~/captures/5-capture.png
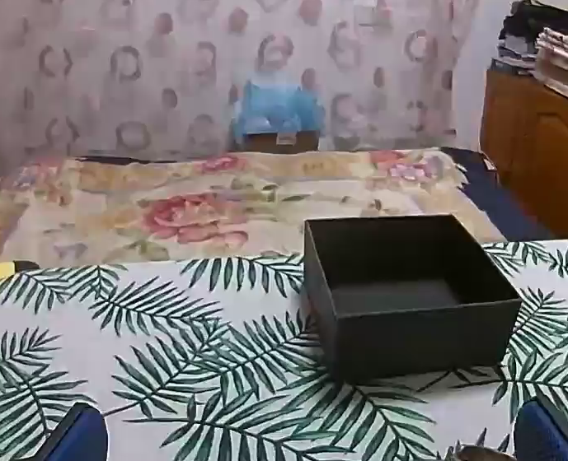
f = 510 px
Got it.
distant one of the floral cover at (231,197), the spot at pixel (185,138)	spot at pixel (185,138)
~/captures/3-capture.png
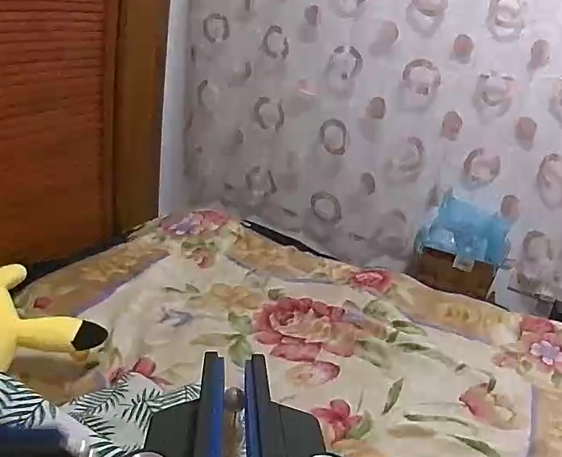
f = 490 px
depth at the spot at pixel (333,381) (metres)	1.0
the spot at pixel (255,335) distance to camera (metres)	1.1
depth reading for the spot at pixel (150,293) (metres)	1.1
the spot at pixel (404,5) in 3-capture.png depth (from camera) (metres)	1.8
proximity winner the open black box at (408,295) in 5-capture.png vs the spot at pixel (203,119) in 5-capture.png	open black box at (408,295) in 5-capture.png
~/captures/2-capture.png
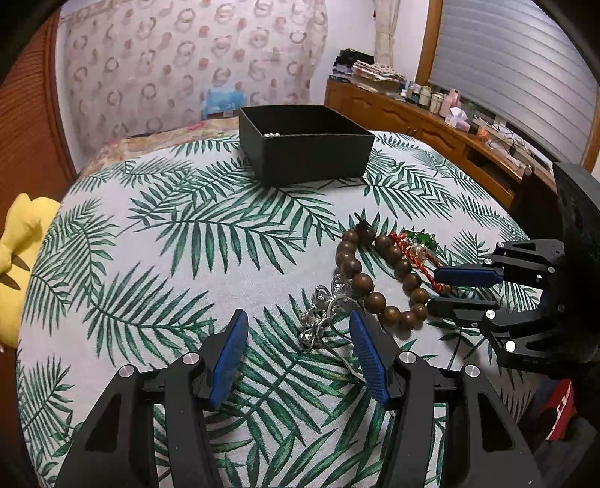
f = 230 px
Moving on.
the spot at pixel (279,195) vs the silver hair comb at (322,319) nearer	silver hair comb at (322,319)
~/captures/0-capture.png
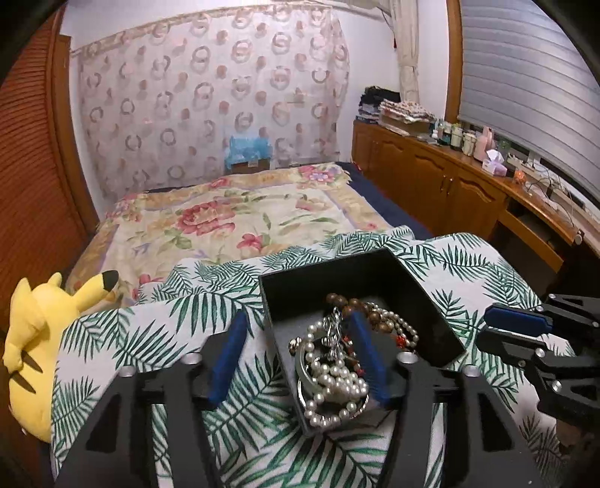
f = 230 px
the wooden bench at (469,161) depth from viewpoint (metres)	1.0
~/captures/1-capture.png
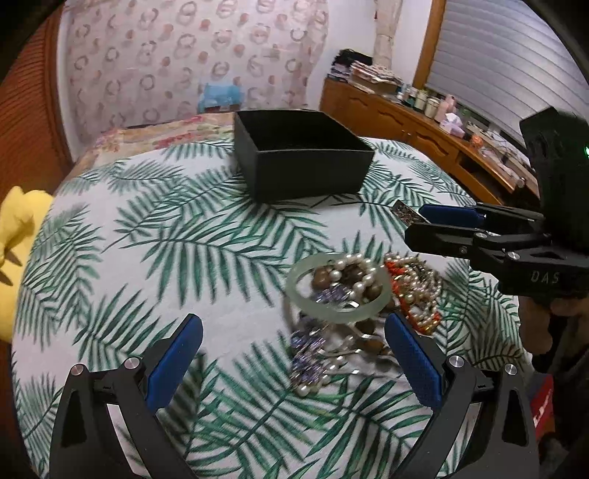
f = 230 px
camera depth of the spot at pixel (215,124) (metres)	1.0
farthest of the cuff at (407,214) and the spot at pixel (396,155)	spot at pixel (396,155)
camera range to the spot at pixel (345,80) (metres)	1.6
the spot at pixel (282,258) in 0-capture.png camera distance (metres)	0.7
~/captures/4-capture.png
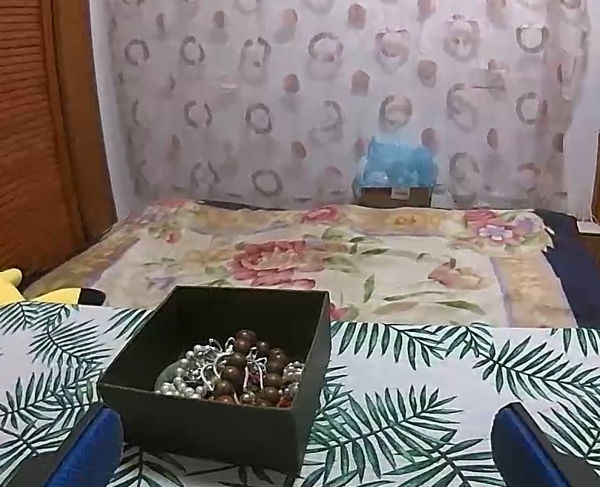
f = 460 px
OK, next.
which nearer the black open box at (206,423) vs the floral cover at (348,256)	black open box
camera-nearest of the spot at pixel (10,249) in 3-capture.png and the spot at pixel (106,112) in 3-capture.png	spot at pixel (10,249) in 3-capture.png
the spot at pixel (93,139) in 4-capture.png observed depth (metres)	2.2
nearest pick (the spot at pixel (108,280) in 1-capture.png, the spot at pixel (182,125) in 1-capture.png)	spot at pixel (108,280) in 1-capture.png
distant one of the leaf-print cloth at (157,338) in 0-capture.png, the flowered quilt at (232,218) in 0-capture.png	flowered quilt
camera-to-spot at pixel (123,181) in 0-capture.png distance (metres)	1.5
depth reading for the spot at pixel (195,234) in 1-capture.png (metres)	0.2
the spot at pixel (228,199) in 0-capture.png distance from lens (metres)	1.0
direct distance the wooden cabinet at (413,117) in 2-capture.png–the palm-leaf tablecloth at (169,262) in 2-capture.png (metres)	1.6
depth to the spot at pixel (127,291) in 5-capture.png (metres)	0.4
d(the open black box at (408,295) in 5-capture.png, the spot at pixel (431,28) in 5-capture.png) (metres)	2.0
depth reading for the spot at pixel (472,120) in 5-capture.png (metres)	2.3
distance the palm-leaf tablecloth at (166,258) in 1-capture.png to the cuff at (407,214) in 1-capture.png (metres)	0.2
